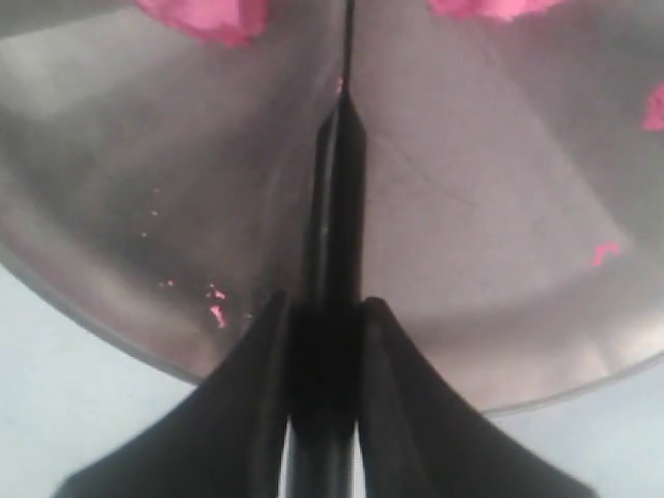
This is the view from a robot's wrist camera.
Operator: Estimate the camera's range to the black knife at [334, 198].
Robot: About 12.0 cm.
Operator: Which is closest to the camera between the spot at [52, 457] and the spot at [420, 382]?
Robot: The spot at [420, 382] is nearer the lens.
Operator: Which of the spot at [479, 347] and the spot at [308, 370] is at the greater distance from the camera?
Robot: That would be the spot at [479, 347].
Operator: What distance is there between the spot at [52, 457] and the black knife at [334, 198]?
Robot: Estimated: 12.3 cm.
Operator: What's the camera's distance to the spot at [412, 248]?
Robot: Estimated at 13.7 cm.
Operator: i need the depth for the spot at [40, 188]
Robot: Somewhere near 12.5 cm.
